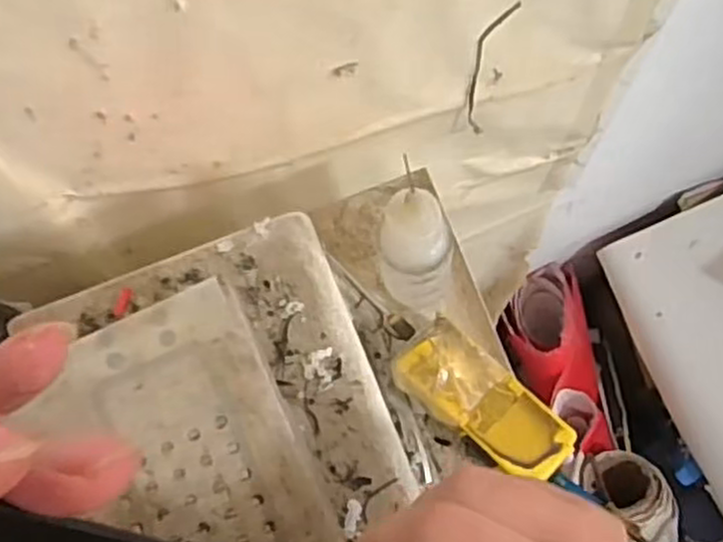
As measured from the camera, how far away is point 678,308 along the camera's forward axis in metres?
0.833

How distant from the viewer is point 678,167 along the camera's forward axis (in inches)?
33.23

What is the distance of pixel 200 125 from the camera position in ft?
1.425

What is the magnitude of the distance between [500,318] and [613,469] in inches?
8.96

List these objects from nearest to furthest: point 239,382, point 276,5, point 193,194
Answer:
1. point 239,382
2. point 276,5
3. point 193,194

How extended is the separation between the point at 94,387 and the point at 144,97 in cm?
17.4

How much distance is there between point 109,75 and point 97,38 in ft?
0.077

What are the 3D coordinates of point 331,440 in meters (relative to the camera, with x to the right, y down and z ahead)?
(-0.012, 0.072, 0.310)

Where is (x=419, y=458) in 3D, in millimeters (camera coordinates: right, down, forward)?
(30, 97, 375)

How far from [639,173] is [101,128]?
63.8 centimetres

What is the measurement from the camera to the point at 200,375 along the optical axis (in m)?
0.270

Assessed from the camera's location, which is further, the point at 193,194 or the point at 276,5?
the point at 193,194

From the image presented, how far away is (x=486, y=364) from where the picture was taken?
36.3 cm

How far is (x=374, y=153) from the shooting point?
0.517 metres

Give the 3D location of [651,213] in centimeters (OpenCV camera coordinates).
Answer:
(34.1, -6.3, 87.8)

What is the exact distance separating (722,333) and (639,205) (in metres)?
0.176

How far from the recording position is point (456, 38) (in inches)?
17.01

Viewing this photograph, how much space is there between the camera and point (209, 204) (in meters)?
0.503

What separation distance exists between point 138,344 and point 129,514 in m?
0.059

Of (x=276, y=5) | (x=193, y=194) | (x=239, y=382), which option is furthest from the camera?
(x=193, y=194)

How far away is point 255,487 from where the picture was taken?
25.6 cm
